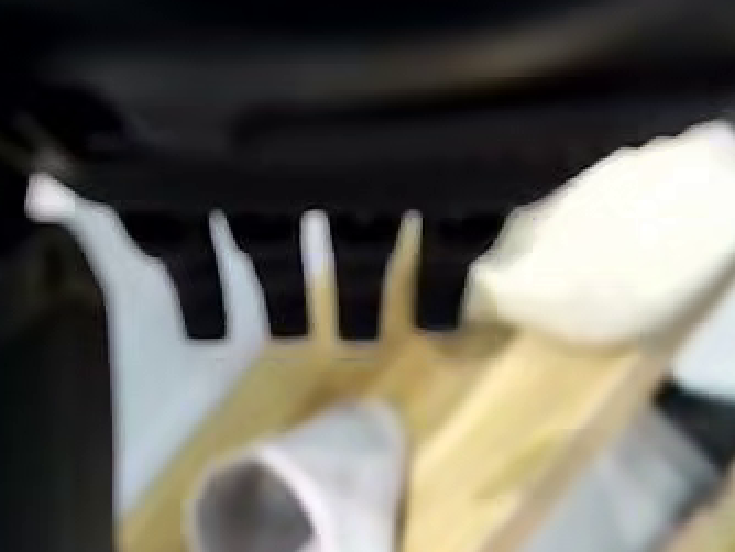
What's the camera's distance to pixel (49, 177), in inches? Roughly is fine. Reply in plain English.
Pixel (49, 177) appears at a camera distance of 3 inches.
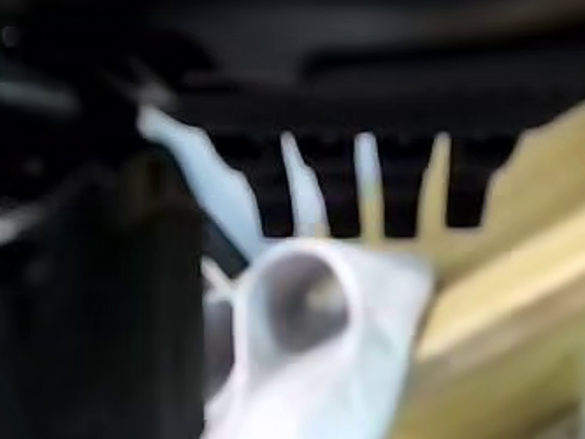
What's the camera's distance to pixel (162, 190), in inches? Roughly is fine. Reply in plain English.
Pixel (162, 190) appears at a camera distance of 3 inches.
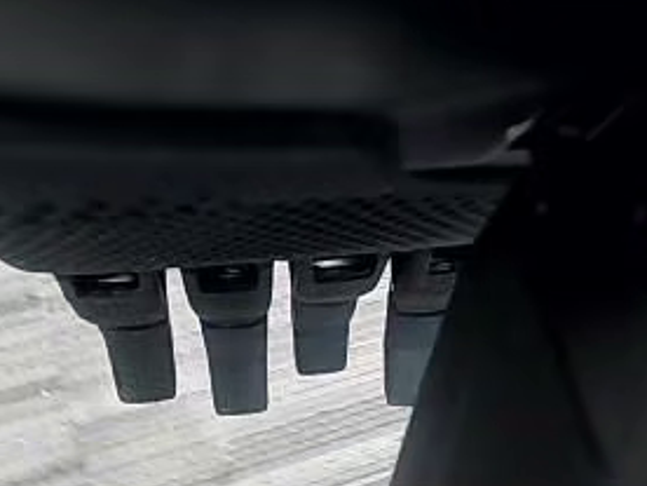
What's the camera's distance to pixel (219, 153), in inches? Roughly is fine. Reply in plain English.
Pixel (219, 153) appears at a camera distance of 3 inches.
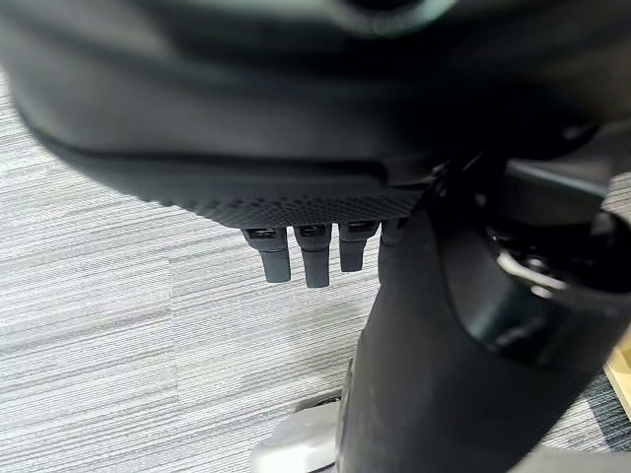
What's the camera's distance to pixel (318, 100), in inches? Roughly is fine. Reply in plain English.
Pixel (318, 100) appears at a camera distance of 2 inches.
